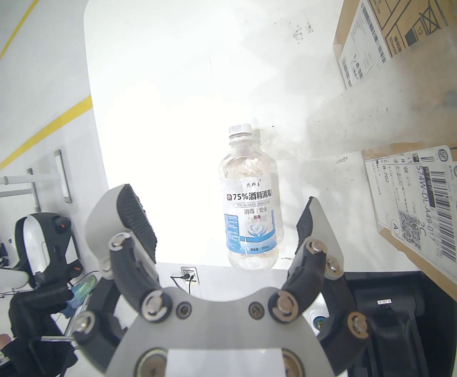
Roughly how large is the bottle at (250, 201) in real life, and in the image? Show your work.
Real size ≈ 17.4 cm
Edge pixels: (243, 123), (258, 270)
Size in the image = √((258 − 243)² + (270 − 123)²) = 148 px
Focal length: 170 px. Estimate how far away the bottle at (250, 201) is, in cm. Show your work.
Depth = focal length × real size / size in the image = 170 × 17.4 / 148 = 20.0 cm
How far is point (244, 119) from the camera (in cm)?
23.9
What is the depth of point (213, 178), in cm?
26.9
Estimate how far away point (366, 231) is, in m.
0.204
